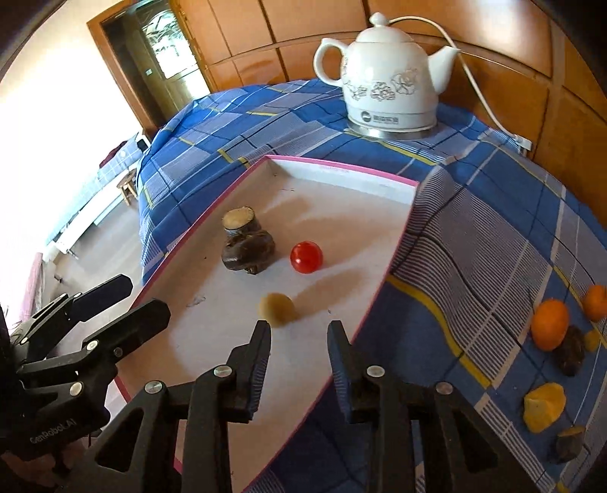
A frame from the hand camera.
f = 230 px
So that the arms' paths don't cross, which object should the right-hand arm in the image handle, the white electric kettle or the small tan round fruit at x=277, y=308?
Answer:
The white electric kettle.
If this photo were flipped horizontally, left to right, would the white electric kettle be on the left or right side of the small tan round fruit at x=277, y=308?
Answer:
Left.
